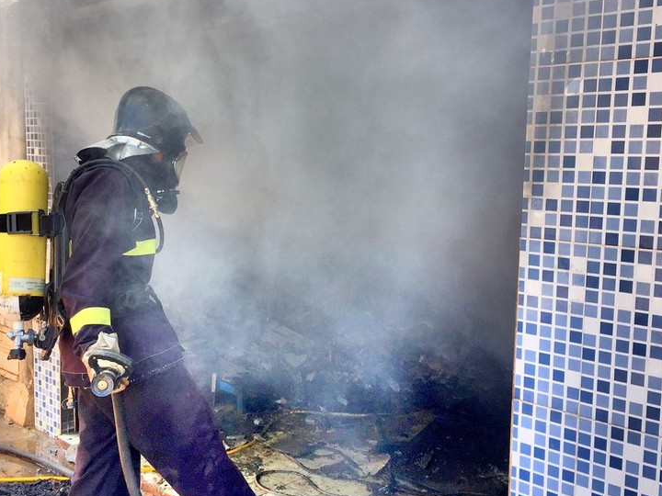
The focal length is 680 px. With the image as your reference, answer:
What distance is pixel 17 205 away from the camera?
134 inches

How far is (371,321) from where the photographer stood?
693cm

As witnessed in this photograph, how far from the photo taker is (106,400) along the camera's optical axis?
133 inches

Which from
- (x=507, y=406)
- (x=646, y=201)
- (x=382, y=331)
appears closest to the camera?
(x=646, y=201)

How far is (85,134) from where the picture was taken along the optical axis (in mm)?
5622

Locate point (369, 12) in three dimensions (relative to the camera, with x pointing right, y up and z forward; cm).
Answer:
(34, 212, 619)

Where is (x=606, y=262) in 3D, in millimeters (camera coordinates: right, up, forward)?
(1021, -53, 2601)

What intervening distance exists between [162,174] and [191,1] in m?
2.18

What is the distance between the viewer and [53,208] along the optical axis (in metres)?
3.44

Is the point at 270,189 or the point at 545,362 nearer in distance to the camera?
the point at 545,362

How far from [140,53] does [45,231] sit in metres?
3.27

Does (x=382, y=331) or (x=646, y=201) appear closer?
(x=646, y=201)

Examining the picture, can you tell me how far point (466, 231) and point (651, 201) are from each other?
4.52 metres

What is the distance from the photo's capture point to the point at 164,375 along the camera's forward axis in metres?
3.36

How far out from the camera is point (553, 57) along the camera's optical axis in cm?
267

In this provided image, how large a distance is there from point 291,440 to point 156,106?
9.63 feet

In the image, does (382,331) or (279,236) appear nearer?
(382,331)

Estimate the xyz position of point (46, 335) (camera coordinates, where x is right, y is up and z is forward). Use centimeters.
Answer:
(-148, -46, 348)

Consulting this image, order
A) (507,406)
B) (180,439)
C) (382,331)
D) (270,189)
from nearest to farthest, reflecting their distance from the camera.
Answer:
1. (180,439)
2. (507,406)
3. (382,331)
4. (270,189)

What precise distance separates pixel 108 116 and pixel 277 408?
9.64 feet

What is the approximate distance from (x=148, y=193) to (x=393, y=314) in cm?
418

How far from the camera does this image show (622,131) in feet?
8.30

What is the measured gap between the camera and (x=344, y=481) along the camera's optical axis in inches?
186
